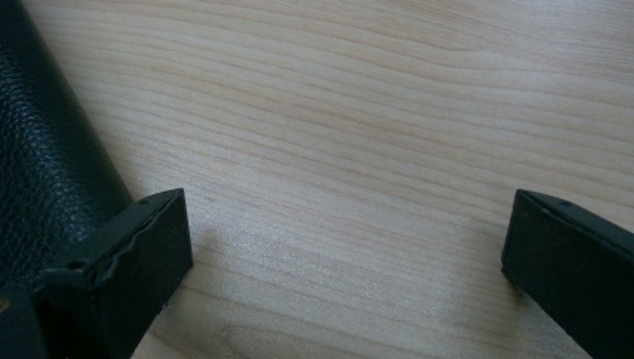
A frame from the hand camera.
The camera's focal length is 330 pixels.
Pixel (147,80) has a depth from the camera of 5 inches.
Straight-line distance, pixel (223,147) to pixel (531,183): 4 inches.
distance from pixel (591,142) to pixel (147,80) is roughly 6 inches
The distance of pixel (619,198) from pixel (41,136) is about 7 inches.
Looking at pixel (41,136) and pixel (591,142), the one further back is pixel (591,142).
